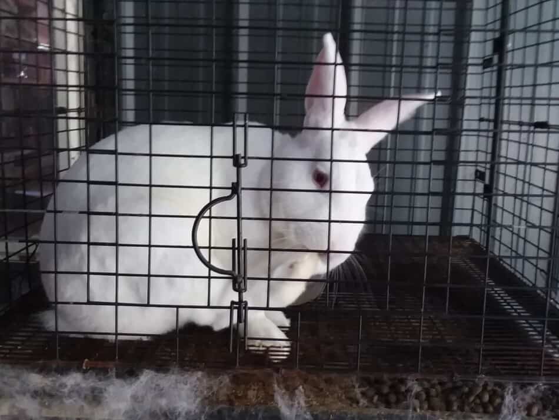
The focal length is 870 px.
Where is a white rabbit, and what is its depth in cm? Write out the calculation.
Position in the image: (189, 201)
Edges: (45, 287), (433, 95)
Size in the image = √((433 - 45)² + (287 - 95)²) = 433 px
Physical size ≈ 42.1 cm
Depth = focal length · physical size / size in the image = 870 · 42.1 / 433 = 84.6 cm
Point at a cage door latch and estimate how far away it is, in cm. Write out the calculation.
Position in the image: (236, 242)
Edges: (230, 349), (234, 119)
Size in the image = √((234 - 230)² + (349 - 119)²) = 230 px
Physical size ≈ 19.4 cm
Depth = focal length · physical size / size in the image = 870 · 19.4 / 230 = 73.4 cm
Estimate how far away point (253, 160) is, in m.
0.91
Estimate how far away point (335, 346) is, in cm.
82.8
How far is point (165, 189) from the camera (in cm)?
86.0
